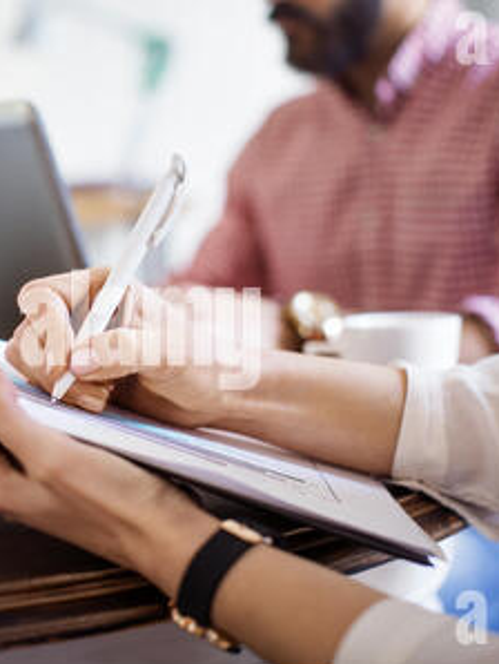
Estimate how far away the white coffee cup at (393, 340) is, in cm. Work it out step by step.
Opposite edges: (306, 344), (460, 353)
Physical size ≈ 11.0 cm
Size in the image = √((460 - 306)² + (353 - 344)²) = 154 px
Focal length ≈ 750 px
Distance from the camera = focal length × physical size / size in the image = 750 × 11.0 / 154 = 53.6 cm
